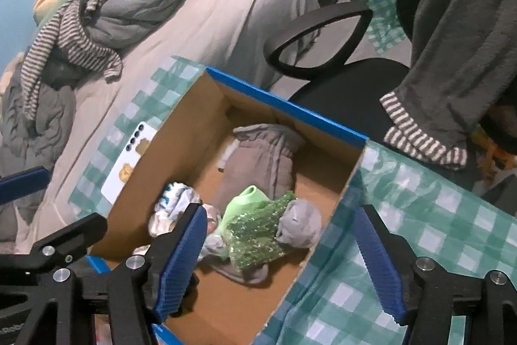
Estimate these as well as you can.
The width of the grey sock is 4.7 centimetres.
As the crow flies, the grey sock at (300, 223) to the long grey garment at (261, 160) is 9.6 centimetres.
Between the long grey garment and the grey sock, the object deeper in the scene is the long grey garment.
